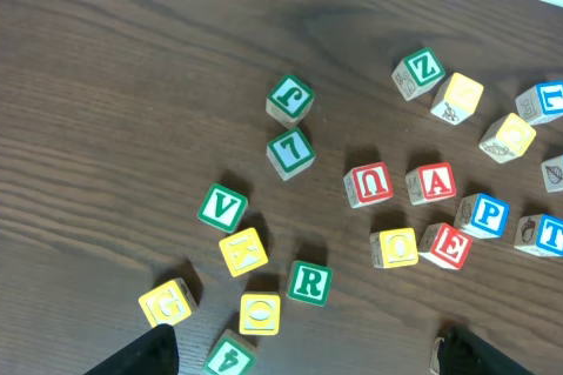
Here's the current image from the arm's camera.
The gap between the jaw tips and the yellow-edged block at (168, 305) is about 0.22 metres.
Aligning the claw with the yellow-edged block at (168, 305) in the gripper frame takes 0.10 metres left and 0.12 metres down.
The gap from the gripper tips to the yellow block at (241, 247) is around 0.21 metres.
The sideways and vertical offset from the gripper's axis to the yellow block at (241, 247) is 0.05 metres left and 0.08 metres down.
